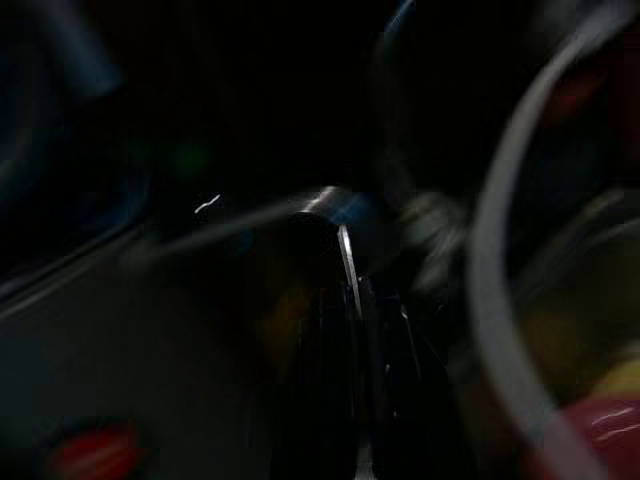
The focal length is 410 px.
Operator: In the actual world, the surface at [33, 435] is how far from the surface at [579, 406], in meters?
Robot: 0.502 meters
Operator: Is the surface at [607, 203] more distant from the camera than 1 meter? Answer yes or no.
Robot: no
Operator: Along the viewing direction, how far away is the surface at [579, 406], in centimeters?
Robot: 44.8 centimeters
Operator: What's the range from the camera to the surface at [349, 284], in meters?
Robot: 0.105 meters
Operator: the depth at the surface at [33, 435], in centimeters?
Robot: 17.3 centimeters
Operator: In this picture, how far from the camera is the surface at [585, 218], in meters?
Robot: 0.486 meters
